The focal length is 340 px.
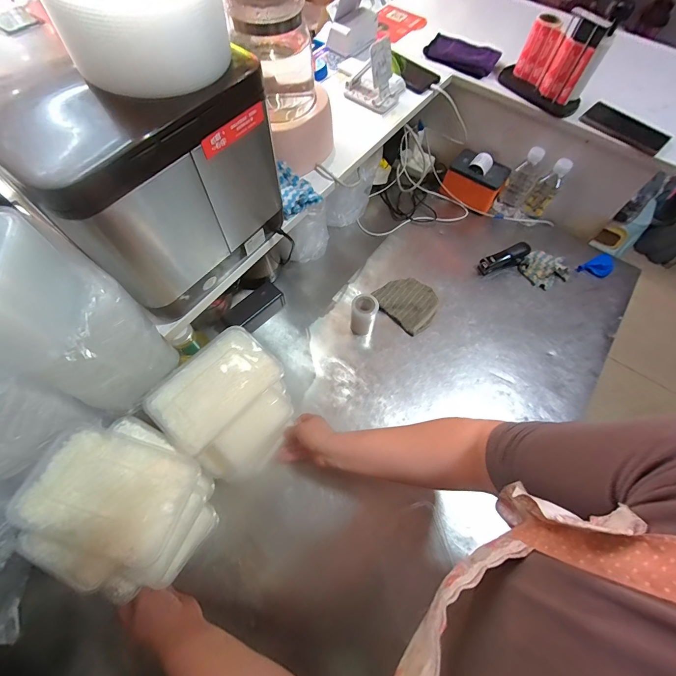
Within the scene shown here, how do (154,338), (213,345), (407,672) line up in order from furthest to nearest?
1. (213,345)
2. (154,338)
3. (407,672)

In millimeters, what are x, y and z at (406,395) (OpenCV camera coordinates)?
(136, 115, 670)

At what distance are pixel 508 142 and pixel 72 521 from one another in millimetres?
1010

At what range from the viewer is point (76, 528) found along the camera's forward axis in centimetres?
35.5

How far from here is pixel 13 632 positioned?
492 mm

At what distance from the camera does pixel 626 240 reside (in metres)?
1.62

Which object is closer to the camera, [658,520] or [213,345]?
[658,520]

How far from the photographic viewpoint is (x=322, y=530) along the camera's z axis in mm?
565

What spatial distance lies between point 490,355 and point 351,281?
0.34 m

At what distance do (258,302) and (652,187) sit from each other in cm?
108.7

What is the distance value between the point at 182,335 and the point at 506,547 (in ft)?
1.52

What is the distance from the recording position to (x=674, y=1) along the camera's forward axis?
117.1 centimetres

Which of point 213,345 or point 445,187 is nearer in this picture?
point 213,345

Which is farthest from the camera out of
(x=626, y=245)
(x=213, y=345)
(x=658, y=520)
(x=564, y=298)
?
(x=626, y=245)

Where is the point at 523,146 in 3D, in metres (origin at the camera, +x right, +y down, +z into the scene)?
(0.415, -0.427, 0.750)

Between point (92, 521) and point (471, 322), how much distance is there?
71.1cm

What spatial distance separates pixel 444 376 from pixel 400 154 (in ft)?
1.97

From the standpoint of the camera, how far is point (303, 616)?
0.52 m

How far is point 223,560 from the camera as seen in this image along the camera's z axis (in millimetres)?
544

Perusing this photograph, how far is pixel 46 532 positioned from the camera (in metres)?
0.36

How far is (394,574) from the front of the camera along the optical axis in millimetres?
534

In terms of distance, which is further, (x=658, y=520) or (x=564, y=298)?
(x=564, y=298)

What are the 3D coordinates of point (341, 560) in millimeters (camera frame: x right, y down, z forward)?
(6, 364, 550)
